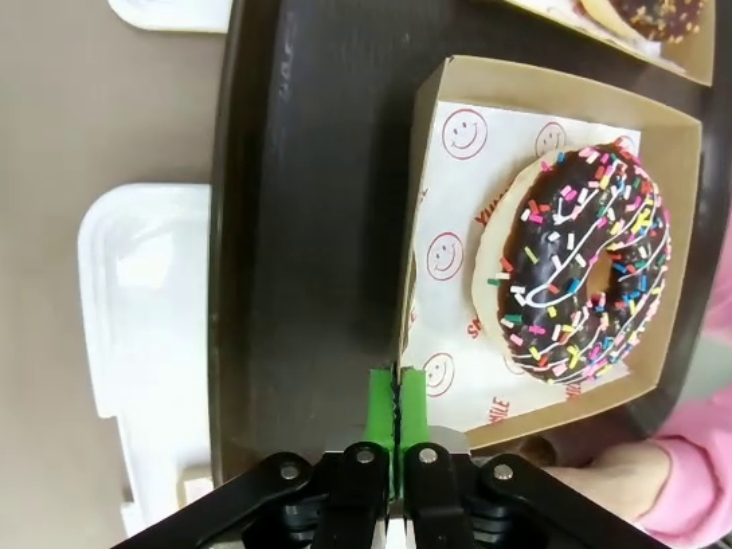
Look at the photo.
Out of the spot at pixel [677, 504] and the spot at pixel [731, 294], which is closer in?
=> spot at pixel [677, 504]
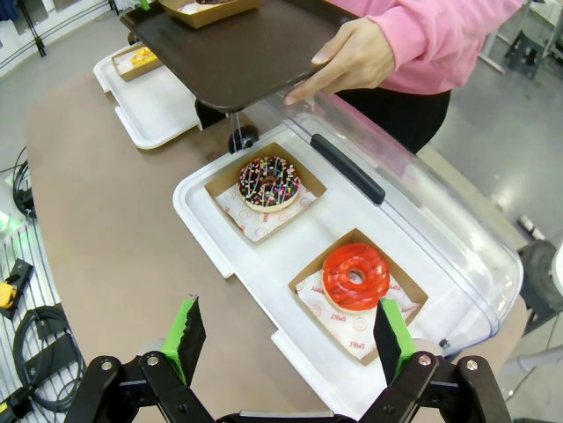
Out of the white tray at [197, 201] and the red donut at [355, 278], which is closer in?
=> red donut
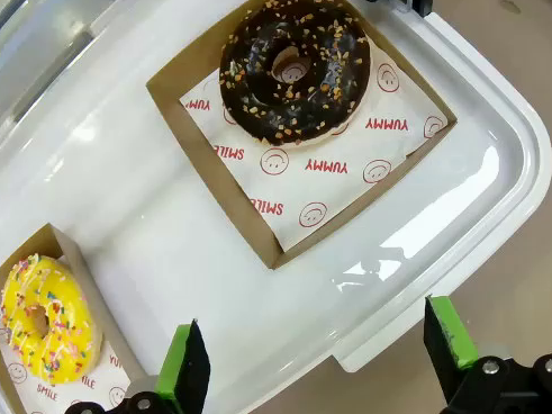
Out of the spot at pixel [32, 129] and the yellow sprinkled donut at [46, 320], which is closer in?
=> yellow sprinkled donut at [46, 320]
